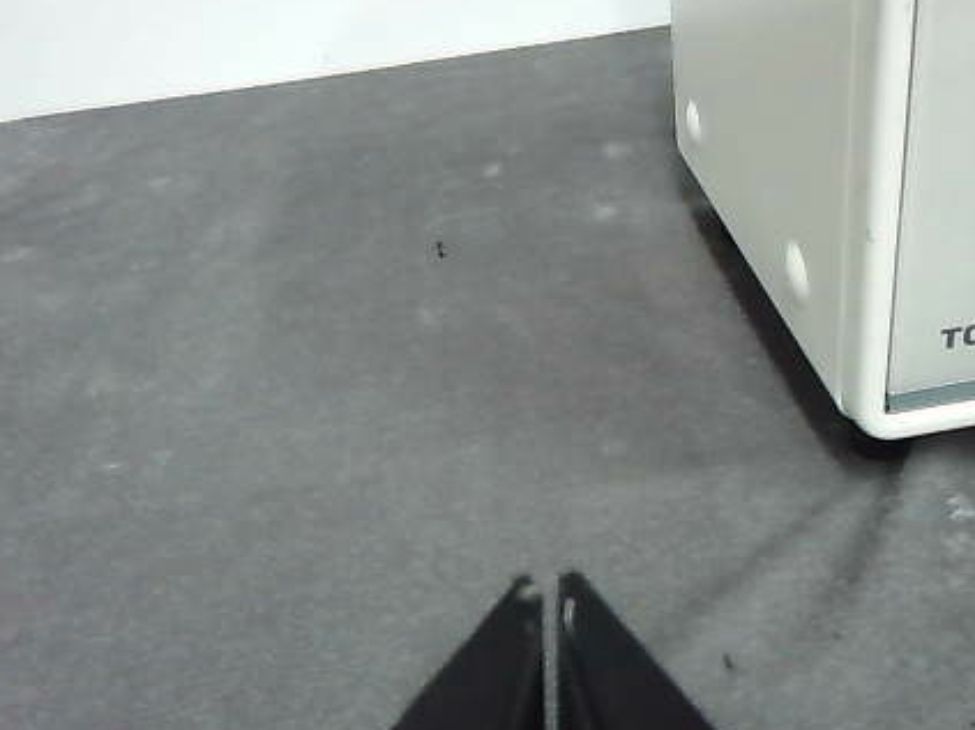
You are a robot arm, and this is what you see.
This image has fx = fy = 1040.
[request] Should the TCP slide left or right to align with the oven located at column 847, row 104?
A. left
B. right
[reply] B. right
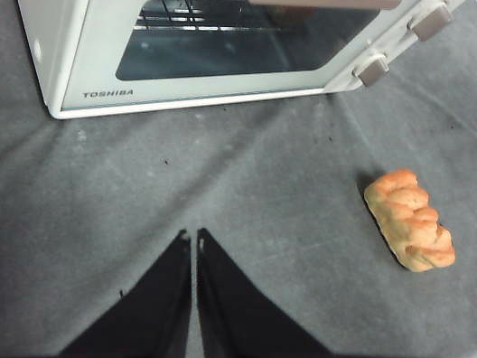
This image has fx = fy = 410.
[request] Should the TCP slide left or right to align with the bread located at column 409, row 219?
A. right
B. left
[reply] A. right
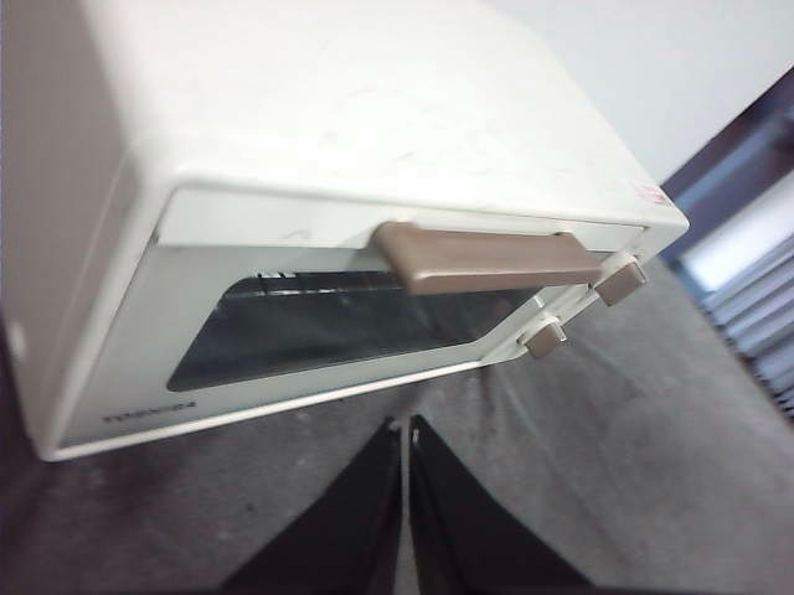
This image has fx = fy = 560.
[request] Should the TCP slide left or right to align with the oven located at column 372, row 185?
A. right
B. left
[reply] B. left
